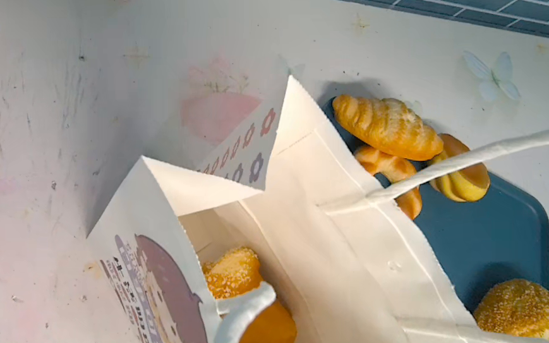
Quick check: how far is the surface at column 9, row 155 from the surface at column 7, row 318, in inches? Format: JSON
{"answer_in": 5.5}
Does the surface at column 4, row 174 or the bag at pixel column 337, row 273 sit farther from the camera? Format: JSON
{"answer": "surface at column 4, row 174"}
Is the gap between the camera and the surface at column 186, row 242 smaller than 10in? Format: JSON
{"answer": true}
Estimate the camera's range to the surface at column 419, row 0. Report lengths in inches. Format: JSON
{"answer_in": 27.2}
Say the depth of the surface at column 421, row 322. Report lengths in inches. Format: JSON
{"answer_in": 9.9}
